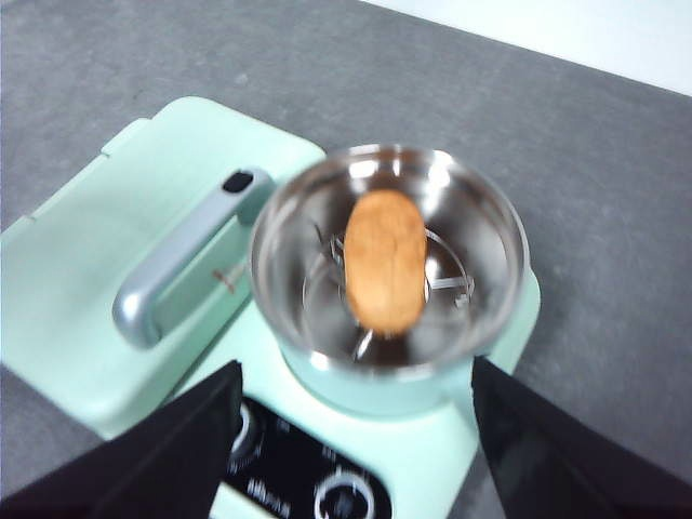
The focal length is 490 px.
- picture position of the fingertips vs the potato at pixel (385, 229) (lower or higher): Lower.
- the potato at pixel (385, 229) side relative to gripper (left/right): Right.
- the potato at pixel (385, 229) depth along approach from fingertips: 6.7 in.
